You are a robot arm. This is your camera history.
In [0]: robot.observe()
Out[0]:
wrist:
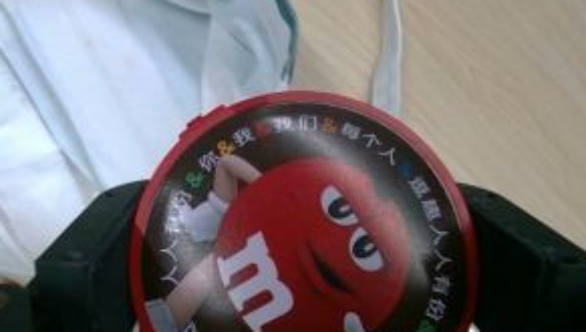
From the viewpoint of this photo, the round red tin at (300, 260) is 7.7cm away.
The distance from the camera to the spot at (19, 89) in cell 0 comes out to 27.6cm.
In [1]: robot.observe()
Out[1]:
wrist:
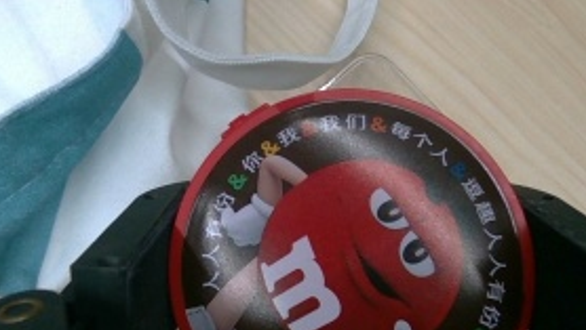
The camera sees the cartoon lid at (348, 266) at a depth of 7.7cm.
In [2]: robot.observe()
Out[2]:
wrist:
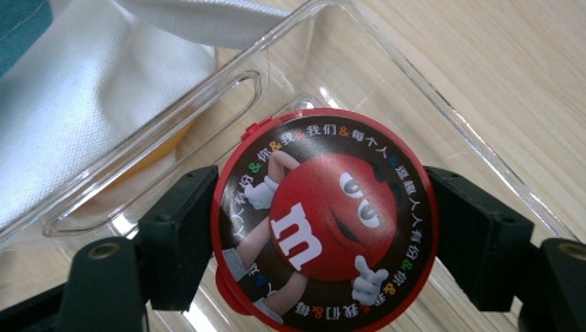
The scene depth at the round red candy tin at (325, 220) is 7.6cm.
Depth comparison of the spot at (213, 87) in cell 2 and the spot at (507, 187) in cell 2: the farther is the spot at (507, 187) in cell 2.
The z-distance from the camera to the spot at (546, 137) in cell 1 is 25.7cm.
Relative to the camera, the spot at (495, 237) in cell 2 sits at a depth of 6.5cm.
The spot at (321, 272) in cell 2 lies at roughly 7.5cm from the camera.
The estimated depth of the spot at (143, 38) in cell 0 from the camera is 31.7cm.
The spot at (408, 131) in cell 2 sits 17.6cm from the camera.
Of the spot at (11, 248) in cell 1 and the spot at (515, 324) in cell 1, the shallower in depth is the spot at (515, 324) in cell 1.
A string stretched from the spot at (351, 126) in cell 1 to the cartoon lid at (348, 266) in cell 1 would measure 2.4cm.
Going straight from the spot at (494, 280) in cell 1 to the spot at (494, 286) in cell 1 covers 0.1cm.
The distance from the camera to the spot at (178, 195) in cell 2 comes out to 7.5cm.
